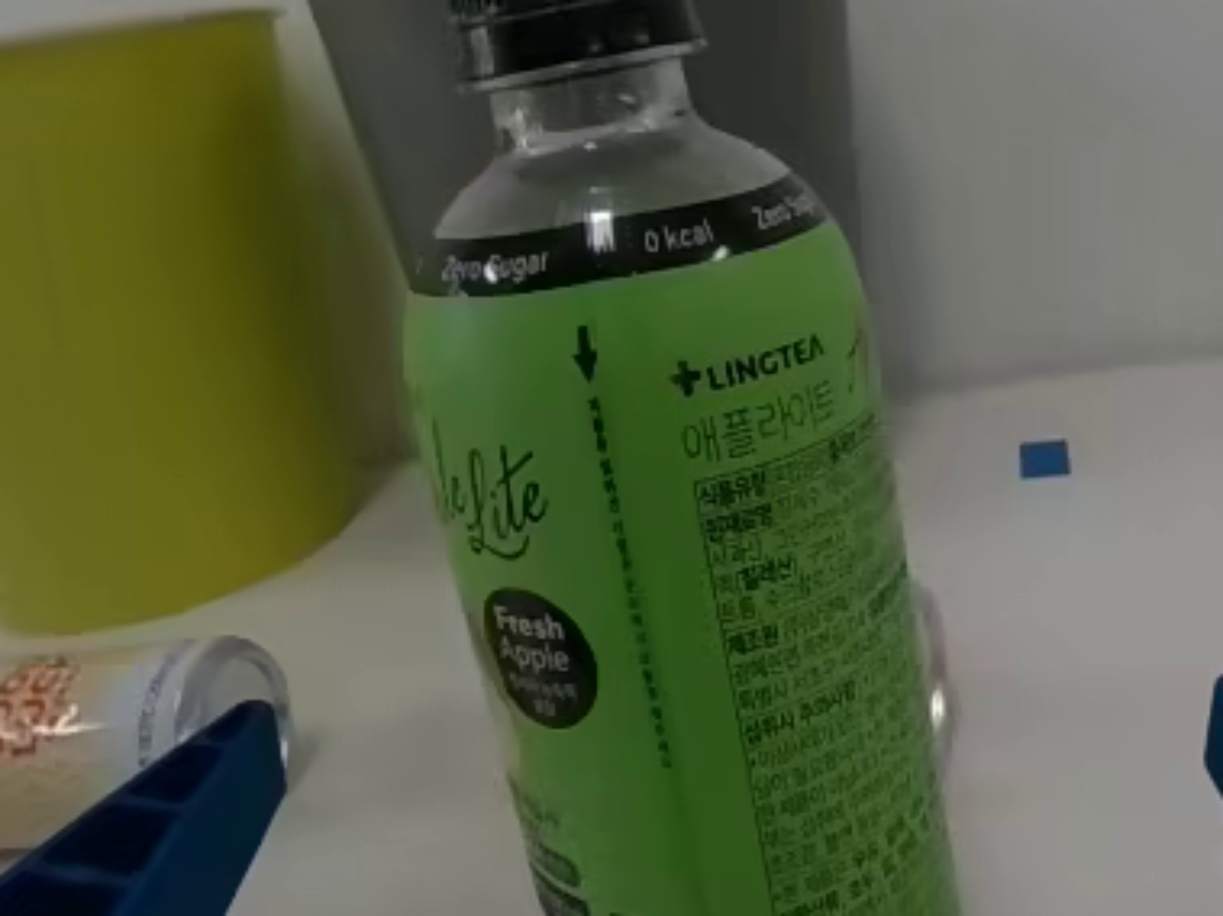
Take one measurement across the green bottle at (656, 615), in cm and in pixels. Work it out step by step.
Actual size ≈ 5.9 cm
Opposite edges: (476, 653), (909, 564)
Size in the image = √((909 − 476)² + (653 − 564)²) = 442 px
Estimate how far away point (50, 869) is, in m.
0.112
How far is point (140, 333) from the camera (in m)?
0.477
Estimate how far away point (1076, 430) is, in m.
0.530
